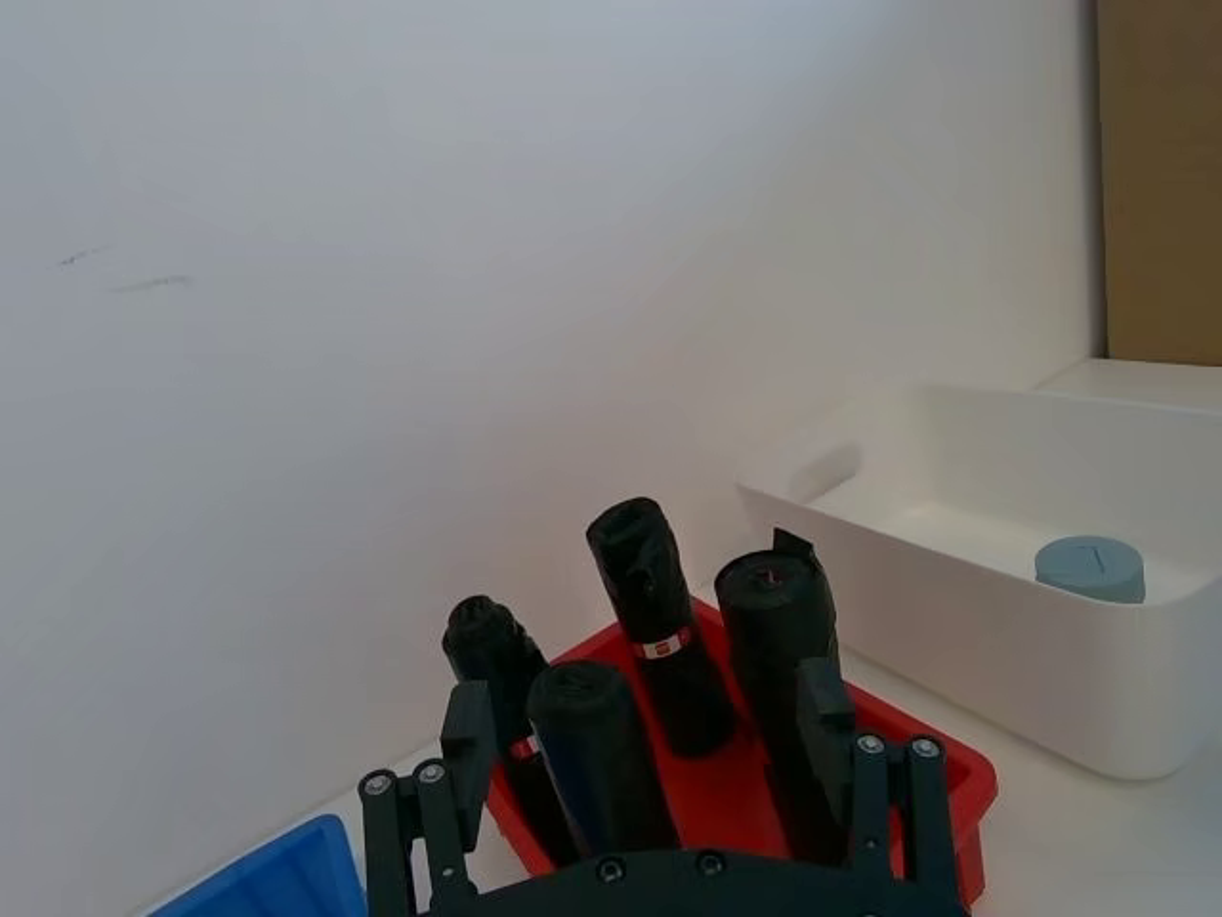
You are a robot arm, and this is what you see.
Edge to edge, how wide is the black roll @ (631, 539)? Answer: 3.7 cm
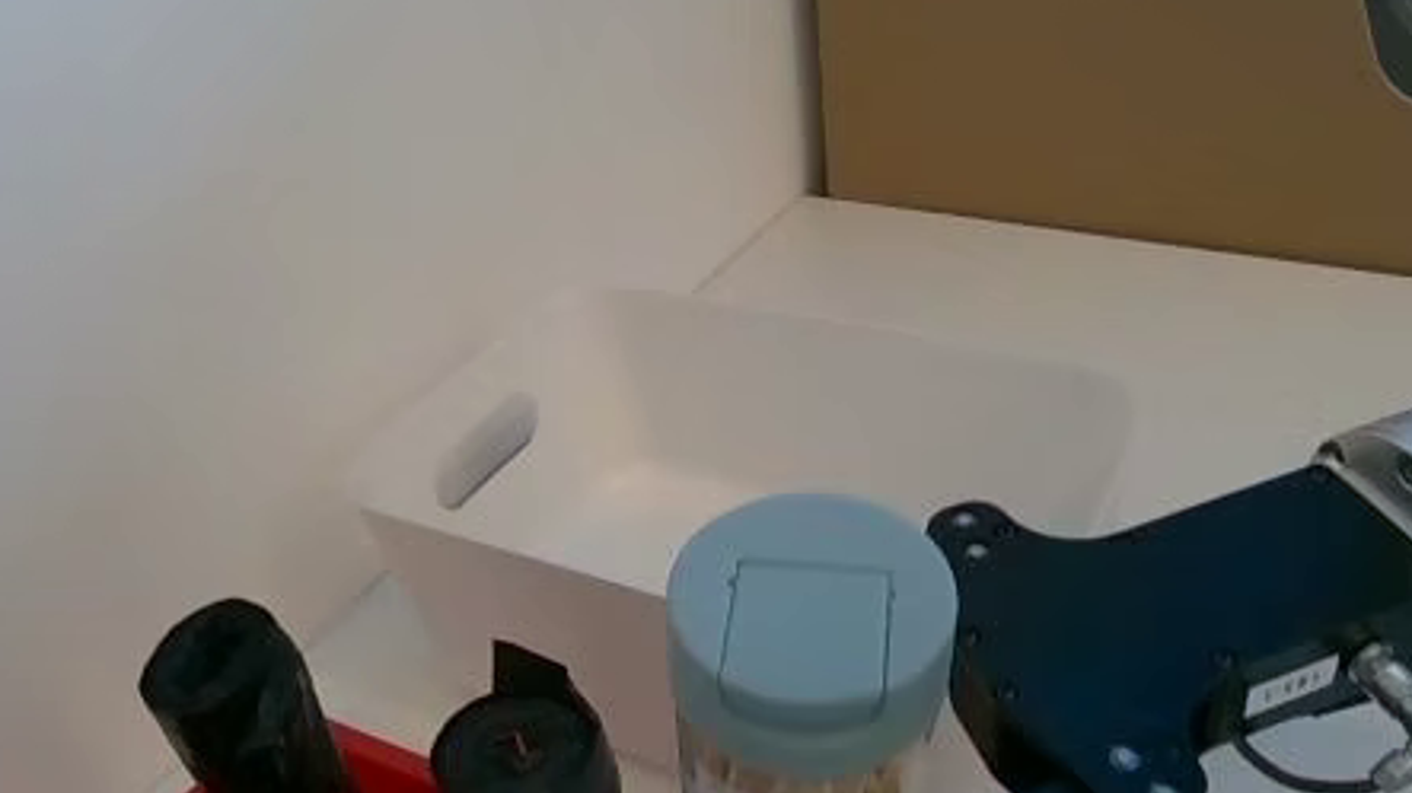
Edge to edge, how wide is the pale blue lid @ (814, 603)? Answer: 4.6 cm
